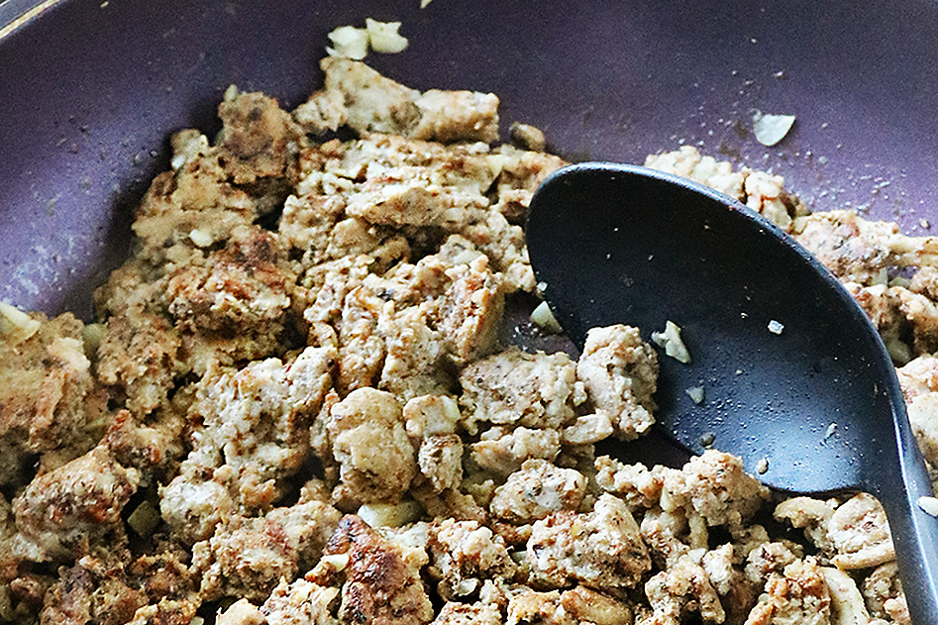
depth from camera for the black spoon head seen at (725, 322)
15.1 inches
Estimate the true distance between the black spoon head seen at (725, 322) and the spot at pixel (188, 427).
4.7 inches
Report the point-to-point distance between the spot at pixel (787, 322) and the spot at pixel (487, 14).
4.6 inches
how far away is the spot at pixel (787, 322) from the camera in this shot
14.7 inches
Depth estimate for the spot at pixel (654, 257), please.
15.3 inches
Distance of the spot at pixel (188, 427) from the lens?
15.2 inches
